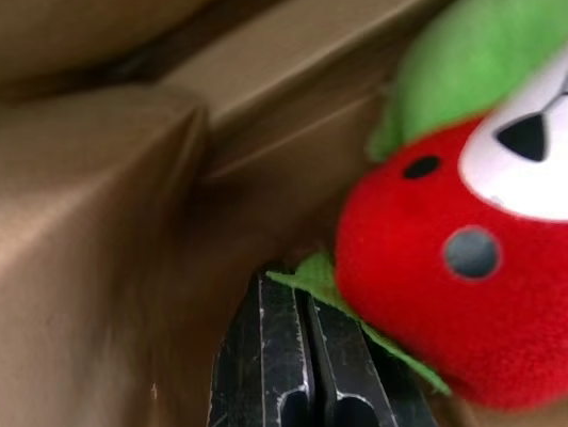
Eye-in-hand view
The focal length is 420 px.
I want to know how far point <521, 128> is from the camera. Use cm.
Depth: 7.0 centimetres.

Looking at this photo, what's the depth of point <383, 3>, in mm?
97 millimetres.

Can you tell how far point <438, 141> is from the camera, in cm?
I'd say 7.4 centimetres.

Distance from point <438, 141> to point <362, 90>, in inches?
Somewhere around 1.4 inches.

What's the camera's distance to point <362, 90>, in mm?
104 millimetres from the camera.

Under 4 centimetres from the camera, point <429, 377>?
No

